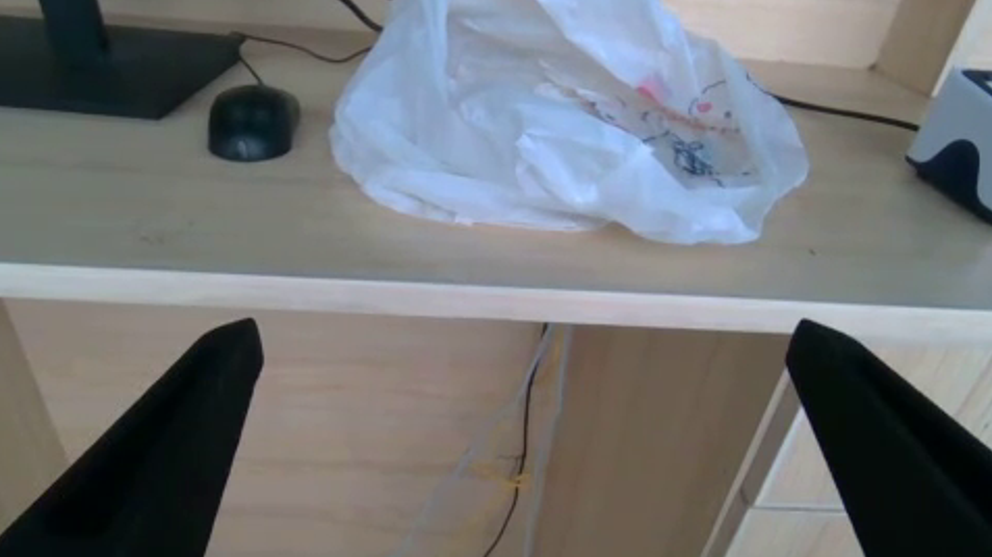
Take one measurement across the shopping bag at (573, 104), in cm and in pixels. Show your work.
True span ≈ 29.4 cm
Edges: (351, 83), (796, 125)
Span in the image = sqrt((796 - 351)^2 + (125 - 83)^2) = 447 px
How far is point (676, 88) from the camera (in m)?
0.500
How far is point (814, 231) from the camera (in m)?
0.388
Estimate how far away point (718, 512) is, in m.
0.446
